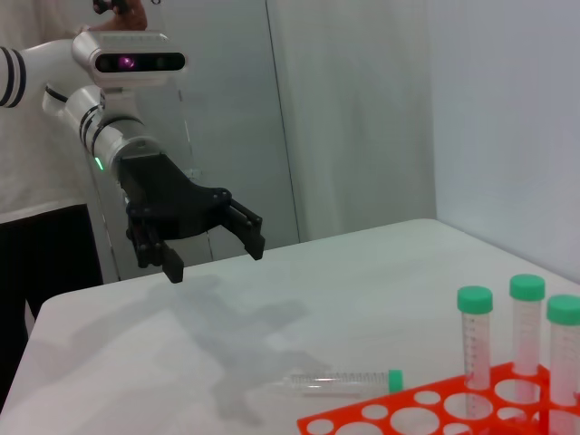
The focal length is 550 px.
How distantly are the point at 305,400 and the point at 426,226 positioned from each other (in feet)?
1.625

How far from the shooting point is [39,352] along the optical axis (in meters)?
0.607

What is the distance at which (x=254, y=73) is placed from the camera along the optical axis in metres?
1.855

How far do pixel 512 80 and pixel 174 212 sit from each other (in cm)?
46.0

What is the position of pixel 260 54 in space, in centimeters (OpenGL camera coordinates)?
(-11.9, 54.7, -183.6)

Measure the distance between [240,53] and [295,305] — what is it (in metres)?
1.357

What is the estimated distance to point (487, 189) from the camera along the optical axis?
0.779 meters

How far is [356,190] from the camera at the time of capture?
1.373 m

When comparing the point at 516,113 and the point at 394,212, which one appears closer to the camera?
the point at 516,113

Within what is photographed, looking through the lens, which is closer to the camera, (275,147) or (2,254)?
(2,254)

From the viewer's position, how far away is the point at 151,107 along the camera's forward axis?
1876 millimetres

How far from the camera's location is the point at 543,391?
36.9cm

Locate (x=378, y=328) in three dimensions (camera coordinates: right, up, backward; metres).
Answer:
(0.087, -0.117, -0.586)

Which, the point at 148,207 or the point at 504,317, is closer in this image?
the point at 148,207

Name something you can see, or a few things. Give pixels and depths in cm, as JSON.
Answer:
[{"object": "rack", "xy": [385, 410], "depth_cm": 37.4}]

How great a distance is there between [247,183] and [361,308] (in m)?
1.402

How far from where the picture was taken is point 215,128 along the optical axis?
1.918 meters

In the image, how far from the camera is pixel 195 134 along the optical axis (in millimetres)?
1922
